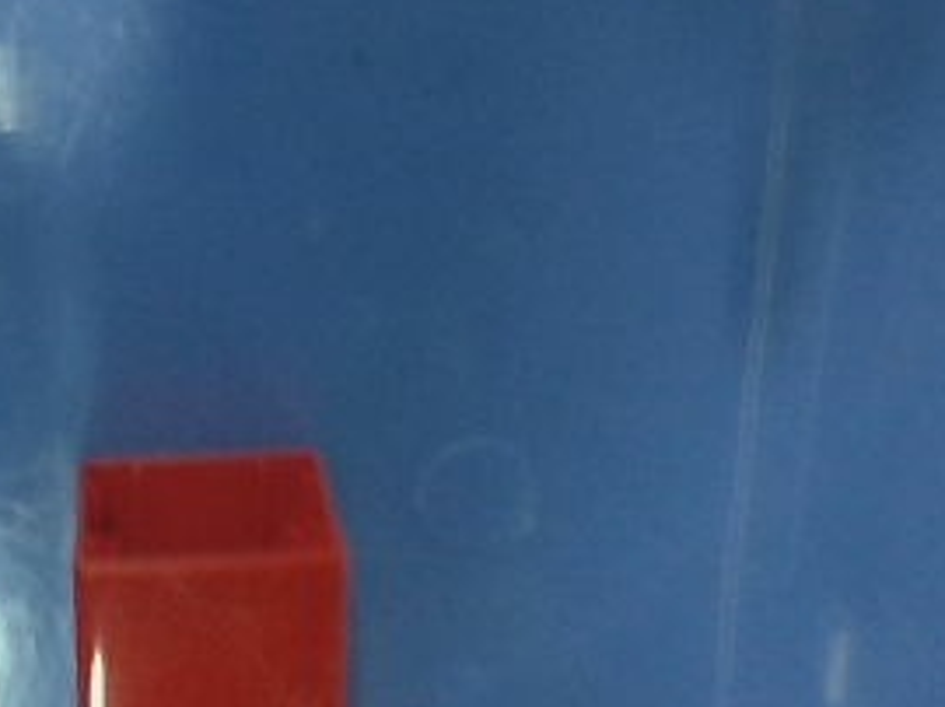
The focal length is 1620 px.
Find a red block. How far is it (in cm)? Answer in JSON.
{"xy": [208, 579], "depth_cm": 18.7}
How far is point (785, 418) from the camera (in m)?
0.22
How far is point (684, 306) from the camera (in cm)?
21.6
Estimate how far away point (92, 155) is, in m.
0.20
